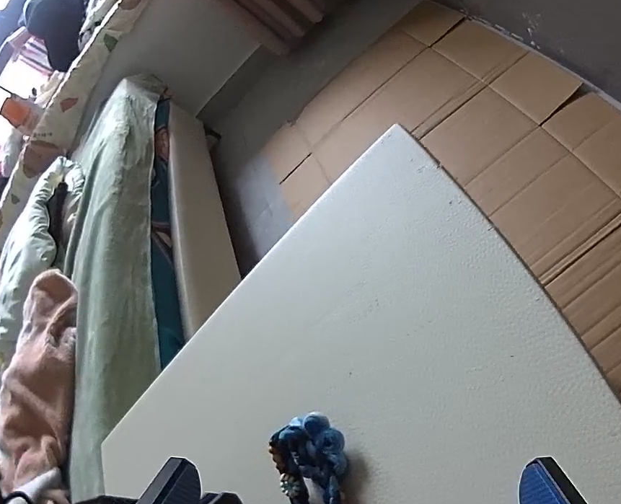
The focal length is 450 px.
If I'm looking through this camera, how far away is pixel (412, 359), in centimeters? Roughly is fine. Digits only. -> 20
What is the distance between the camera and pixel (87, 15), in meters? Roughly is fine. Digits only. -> 1.45
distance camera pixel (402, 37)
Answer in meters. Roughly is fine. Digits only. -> 1.12
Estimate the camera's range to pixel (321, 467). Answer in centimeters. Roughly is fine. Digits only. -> 20
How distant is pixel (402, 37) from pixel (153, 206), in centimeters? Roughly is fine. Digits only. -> 79
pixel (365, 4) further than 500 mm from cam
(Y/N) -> Y
